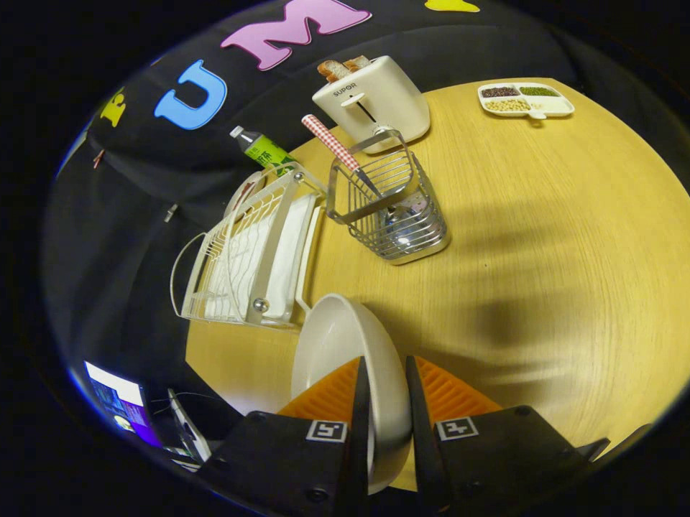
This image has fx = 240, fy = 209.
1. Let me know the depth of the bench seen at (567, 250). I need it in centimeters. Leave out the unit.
13
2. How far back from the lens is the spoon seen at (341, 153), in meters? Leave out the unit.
0.21
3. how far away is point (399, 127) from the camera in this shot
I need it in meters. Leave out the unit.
0.28
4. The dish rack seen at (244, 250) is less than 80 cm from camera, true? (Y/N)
Y
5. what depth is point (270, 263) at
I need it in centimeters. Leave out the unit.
25
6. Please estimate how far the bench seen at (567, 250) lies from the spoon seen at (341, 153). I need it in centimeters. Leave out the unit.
23
